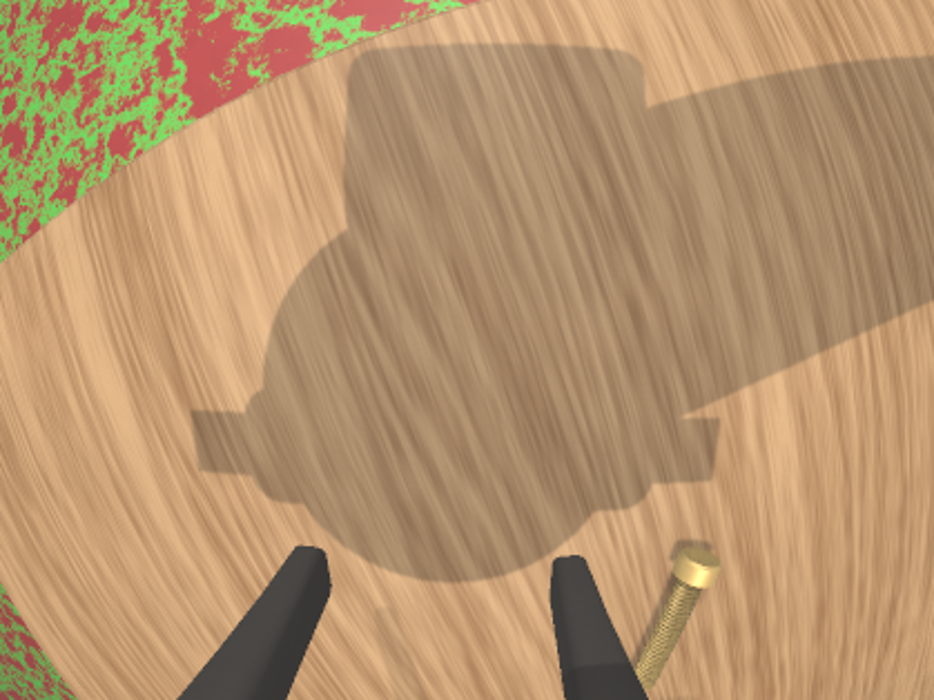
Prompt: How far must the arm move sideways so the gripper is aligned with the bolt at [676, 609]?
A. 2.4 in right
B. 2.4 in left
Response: A. 2.4 in right

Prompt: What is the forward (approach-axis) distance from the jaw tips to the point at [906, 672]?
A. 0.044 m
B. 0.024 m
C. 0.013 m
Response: B. 0.024 m

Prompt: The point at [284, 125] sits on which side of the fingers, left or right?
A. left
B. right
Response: A. left

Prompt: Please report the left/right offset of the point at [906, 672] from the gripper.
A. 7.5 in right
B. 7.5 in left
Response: A. 7.5 in right

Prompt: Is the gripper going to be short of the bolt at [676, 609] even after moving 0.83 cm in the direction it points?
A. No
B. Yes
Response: B. Yes

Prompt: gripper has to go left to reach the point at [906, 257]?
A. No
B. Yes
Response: A. No

